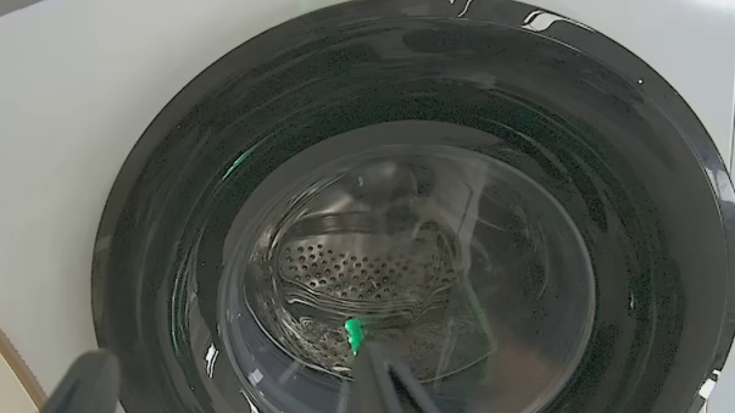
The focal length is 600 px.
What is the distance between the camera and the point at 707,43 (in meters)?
0.40

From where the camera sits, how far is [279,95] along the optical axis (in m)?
0.38

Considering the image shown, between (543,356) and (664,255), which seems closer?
(664,255)

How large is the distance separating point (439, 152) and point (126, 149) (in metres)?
0.22

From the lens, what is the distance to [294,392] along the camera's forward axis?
1.753 feet

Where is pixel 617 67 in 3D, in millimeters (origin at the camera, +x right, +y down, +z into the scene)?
(136, -76, 372)

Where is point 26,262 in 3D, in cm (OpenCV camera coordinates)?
(-27.0, 4.4, 44.4)

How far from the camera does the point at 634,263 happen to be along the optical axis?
1.443 feet

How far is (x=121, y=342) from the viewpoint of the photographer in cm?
43.8

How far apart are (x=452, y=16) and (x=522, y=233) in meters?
0.18

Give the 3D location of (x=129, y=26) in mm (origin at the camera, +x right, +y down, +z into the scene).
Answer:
(-149, -115, 373)

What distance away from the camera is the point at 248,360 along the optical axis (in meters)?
0.51

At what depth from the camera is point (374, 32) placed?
359 millimetres

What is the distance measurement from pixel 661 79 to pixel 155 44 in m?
0.30

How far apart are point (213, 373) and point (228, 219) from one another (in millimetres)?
135

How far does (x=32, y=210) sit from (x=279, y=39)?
0.760 feet

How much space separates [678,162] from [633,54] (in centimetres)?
7.1

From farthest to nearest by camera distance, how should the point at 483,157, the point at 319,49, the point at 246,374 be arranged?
the point at 246,374 > the point at 483,157 > the point at 319,49

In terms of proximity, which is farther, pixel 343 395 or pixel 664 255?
pixel 343 395

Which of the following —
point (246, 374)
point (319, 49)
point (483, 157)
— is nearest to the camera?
point (319, 49)

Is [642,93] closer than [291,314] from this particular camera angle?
Yes

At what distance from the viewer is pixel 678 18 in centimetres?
39.1

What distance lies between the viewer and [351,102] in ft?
1.29
